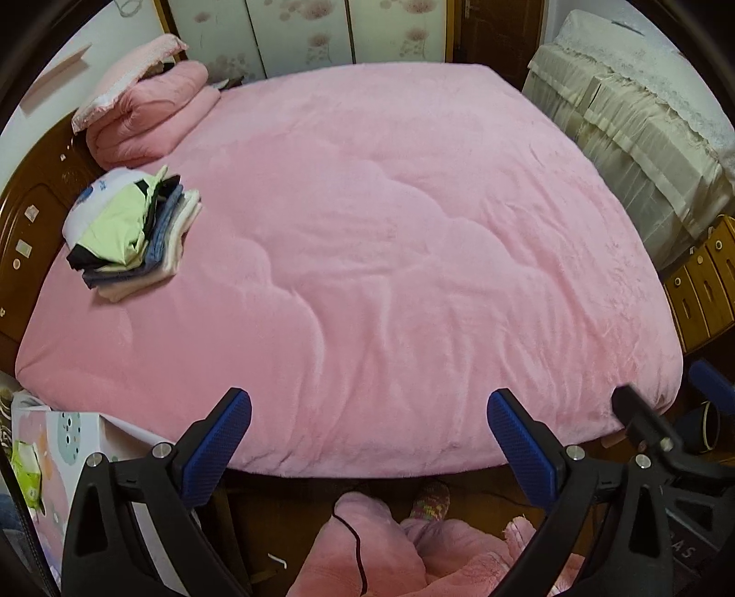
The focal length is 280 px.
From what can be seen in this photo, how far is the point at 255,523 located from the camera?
778 mm

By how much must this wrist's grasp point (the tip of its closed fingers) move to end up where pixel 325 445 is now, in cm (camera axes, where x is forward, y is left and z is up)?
(26.2, 6.0, -16.2)

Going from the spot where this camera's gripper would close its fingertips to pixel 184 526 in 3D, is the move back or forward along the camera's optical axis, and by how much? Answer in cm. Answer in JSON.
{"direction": "back", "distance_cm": 8.7}

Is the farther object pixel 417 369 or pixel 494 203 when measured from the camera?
pixel 494 203

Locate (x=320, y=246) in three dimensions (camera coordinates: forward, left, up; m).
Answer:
(0.536, 0.085, 0.129)

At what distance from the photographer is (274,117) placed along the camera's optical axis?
2.781 ft

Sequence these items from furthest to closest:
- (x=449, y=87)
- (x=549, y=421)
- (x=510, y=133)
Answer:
(x=449, y=87) > (x=510, y=133) > (x=549, y=421)

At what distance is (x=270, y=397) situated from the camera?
42.3 cm

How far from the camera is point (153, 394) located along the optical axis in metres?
0.418

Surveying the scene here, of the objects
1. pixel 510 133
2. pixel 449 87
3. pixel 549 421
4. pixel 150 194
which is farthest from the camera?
pixel 449 87

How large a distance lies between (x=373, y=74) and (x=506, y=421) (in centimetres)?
146.7

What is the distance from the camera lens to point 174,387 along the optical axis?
42.5 centimetres

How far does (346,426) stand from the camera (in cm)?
39.6

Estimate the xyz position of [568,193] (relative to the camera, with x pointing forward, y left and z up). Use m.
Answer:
(0.548, -0.525, 0.312)

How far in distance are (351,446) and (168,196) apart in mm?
687

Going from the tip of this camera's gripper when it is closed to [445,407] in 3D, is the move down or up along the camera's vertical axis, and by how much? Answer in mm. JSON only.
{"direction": "down", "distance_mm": 102}

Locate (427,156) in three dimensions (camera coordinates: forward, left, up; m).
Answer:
(0.636, -0.158, 0.399)

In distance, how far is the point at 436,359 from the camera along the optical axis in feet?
1.375

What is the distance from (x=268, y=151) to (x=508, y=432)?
35.11 inches

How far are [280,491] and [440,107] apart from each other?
144.8 cm

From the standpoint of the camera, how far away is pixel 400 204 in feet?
1.853

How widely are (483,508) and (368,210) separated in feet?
3.196

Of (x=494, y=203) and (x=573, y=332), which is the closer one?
(x=573, y=332)

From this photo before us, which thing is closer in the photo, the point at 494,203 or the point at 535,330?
the point at 535,330

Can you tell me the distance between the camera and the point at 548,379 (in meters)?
0.385

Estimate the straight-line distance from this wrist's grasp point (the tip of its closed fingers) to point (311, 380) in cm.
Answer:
31.8

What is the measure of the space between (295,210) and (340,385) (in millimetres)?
392
